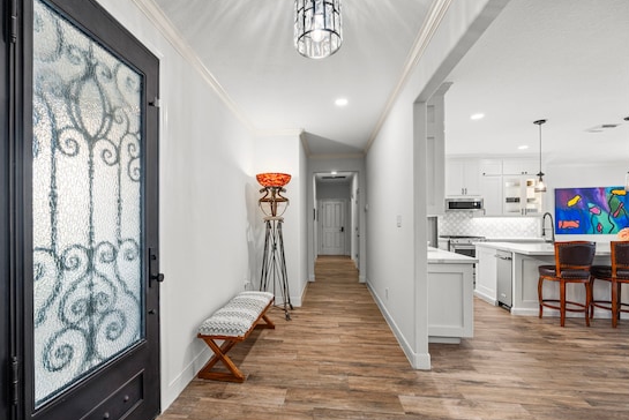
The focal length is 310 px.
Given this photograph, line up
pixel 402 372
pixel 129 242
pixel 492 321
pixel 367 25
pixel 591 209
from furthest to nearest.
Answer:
pixel 591 209, pixel 492 321, pixel 402 372, pixel 367 25, pixel 129 242

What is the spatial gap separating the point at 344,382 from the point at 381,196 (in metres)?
2.50

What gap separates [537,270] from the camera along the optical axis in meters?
4.16

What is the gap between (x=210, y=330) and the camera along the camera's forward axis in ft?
7.49

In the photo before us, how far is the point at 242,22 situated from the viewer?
204 cm

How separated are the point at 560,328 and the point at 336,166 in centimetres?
410

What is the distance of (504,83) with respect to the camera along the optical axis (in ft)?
10.3

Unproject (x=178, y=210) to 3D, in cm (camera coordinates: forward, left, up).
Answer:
(214, 96, -1)

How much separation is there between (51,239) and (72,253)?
116 millimetres

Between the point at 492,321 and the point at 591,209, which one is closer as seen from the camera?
the point at 492,321

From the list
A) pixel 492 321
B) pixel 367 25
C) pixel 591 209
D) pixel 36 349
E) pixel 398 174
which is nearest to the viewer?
pixel 36 349

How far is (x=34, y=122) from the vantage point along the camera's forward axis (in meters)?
1.10

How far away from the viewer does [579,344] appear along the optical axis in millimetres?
3208

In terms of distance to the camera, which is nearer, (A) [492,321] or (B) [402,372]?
(B) [402,372]

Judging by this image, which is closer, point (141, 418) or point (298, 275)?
point (141, 418)

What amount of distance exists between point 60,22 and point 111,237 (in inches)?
37.2

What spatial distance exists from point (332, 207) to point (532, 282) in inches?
277

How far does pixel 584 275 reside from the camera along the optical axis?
12.1 feet

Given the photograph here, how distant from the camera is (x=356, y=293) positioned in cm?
525

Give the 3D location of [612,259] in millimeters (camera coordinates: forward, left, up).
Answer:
(3720, -3301, -557)

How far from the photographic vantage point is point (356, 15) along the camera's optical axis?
202cm

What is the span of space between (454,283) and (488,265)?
7.02ft

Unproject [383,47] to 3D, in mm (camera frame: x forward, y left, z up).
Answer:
(2432, -508, 1211)
